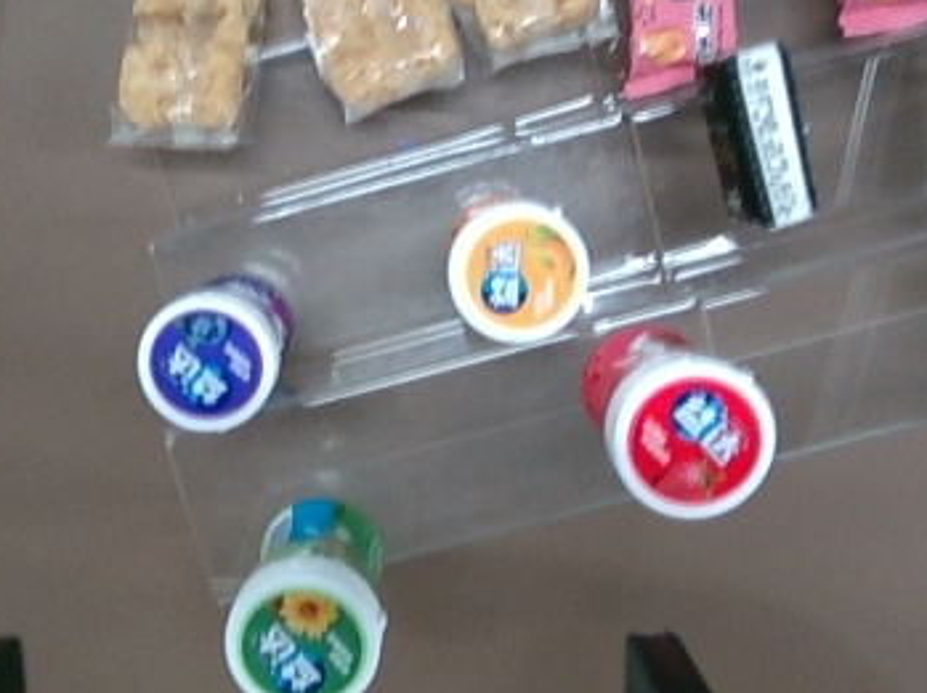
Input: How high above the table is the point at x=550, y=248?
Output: Its height is 17.1 centimetres.
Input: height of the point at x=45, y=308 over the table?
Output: Its height is 0.0 centimetres.
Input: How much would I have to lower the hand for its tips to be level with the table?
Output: The tips are 42.2 centimetres up.
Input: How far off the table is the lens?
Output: It's 56.8 centimetres up.
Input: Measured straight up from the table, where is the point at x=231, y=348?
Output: Its height is 17.2 centimetres.
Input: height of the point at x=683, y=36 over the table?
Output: It's 6.5 centimetres up.
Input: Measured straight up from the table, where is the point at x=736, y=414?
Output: It's 23.4 centimetres up.
